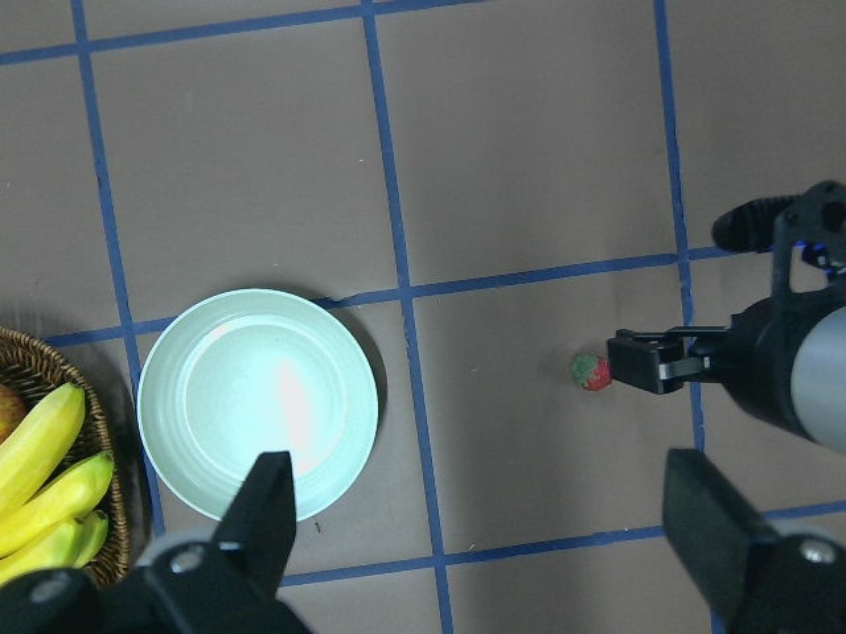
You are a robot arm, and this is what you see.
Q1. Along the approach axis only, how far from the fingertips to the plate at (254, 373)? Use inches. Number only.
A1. 13.6

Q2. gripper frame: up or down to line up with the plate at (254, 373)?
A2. down

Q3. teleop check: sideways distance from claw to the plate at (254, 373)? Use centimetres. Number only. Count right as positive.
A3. -17.0

